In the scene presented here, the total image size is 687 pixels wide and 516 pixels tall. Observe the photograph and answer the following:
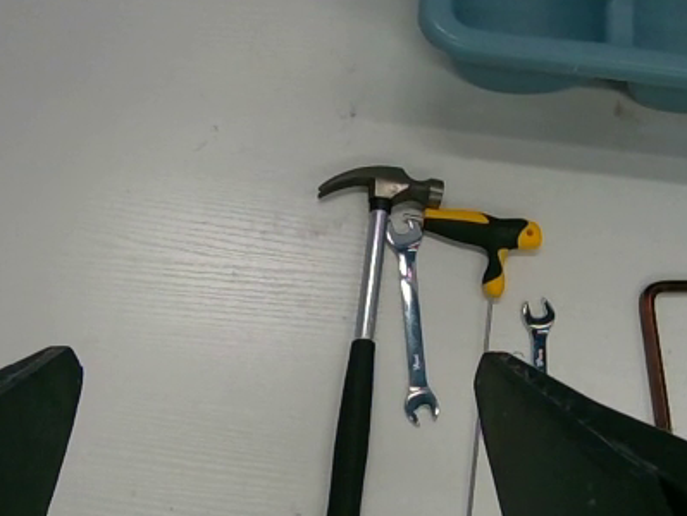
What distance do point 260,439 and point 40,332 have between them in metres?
0.154

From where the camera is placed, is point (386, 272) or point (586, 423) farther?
point (386, 272)

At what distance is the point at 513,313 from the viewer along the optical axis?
43.8 cm

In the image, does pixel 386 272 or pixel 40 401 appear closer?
pixel 40 401

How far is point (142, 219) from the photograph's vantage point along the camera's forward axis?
0.436 m

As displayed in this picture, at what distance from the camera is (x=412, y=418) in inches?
16.20

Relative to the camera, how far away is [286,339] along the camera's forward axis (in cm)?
42.1

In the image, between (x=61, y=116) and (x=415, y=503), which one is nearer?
(x=415, y=503)

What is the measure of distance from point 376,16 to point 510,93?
111 millimetres

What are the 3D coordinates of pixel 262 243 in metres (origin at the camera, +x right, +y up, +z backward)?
(-0.053, 0.009, -0.438)

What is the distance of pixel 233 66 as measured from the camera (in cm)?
47.3

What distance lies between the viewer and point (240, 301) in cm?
42.6

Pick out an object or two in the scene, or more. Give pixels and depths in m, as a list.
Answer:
- small wrench (412, 329): 0.428 m
- hammer (360, 363): 0.409 m

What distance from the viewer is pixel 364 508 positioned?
15.61 inches

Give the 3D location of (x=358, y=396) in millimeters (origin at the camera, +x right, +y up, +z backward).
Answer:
(9, -84, -404)

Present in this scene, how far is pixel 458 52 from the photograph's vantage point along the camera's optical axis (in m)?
0.385

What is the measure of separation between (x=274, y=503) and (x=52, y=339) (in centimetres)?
17.1

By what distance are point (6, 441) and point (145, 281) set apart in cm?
32.3
